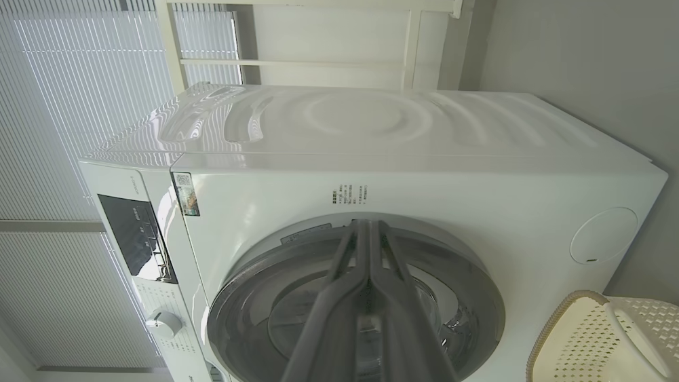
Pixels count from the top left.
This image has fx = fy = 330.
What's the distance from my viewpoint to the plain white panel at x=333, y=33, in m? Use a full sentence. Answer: Judging by eye, the plain white panel at x=333, y=33 is 1.29 metres from the camera.
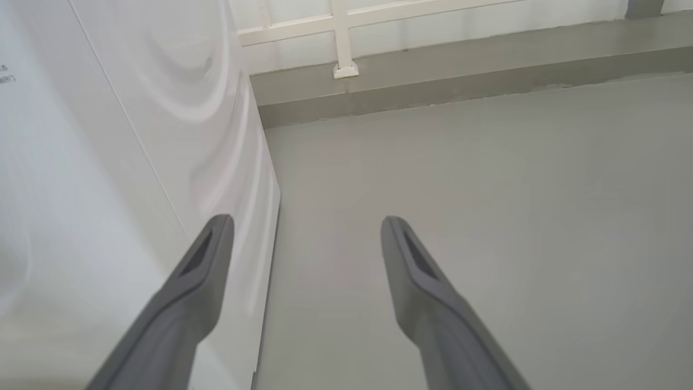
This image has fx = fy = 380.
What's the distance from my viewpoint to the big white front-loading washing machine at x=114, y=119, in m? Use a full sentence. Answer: Judging by eye, the big white front-loading washing machine at x=114, y=119 is 0.25 metres from the camera.
